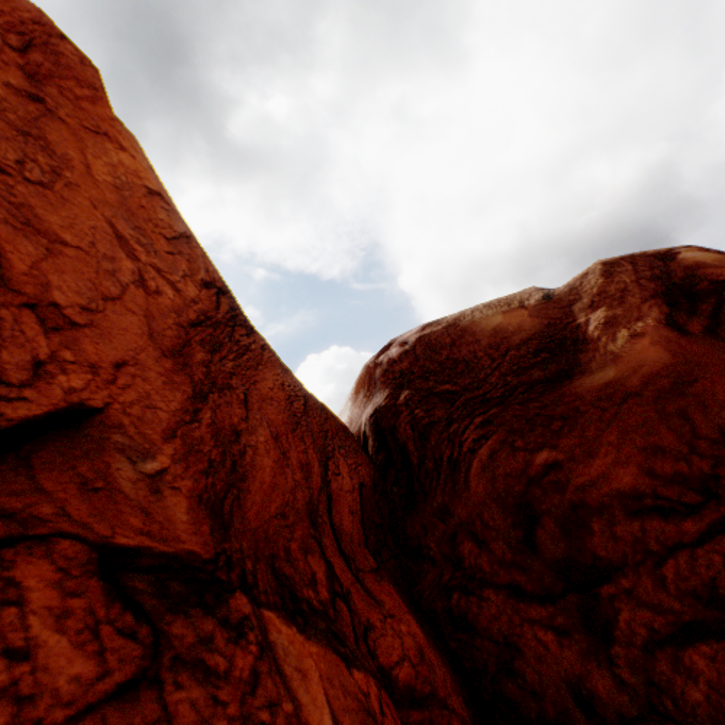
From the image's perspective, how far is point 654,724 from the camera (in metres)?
6.87

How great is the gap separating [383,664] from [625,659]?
14.5 ft

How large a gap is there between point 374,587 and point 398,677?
5.70ft

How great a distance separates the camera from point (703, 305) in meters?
9.71

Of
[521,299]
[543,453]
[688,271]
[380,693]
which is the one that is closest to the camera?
[380,693]

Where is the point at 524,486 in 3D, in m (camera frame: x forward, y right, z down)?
(9.44, 3.41, 2.61)

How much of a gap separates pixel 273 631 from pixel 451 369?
938 cm

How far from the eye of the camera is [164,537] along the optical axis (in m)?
4.76

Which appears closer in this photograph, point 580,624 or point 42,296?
point 42,296

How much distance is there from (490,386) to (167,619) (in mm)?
9580

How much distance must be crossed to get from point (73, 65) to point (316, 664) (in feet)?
33.0

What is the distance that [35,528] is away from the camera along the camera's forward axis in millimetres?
3911

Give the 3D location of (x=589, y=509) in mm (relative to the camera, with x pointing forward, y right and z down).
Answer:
(8487, 4337, 2812)

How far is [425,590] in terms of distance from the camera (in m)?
10.3

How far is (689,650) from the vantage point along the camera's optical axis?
700 centimetres

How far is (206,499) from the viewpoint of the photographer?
5836mm

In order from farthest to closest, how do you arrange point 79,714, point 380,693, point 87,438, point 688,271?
point 688,271, point 380,693, point 87,438, point 79,714

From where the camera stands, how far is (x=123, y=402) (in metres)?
6.01

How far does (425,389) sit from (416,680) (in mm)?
7206

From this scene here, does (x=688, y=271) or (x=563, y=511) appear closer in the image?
(x=563, y=511)

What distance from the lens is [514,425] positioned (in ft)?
33.9

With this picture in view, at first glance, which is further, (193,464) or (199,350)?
(199,350)

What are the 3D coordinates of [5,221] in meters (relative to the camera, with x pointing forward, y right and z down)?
(6.00, -4.32, -1.71)
